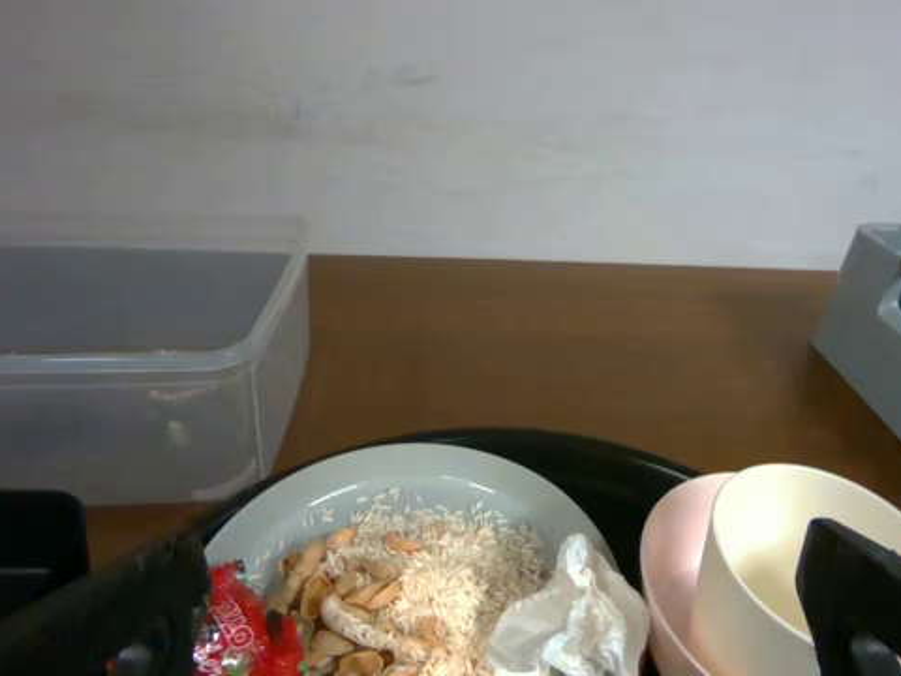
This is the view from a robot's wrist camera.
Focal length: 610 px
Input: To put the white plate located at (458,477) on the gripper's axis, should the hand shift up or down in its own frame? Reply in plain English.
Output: In the gripper's frame, pointing straight at the white plate located at (458,477) requires the gripper to move down.
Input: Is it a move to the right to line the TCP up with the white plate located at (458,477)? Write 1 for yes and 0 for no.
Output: 0
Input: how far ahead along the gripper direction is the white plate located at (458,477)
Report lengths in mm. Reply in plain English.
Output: The remaining forward travel before the fingers are even with the white plate located at (458,477) is 195mm.
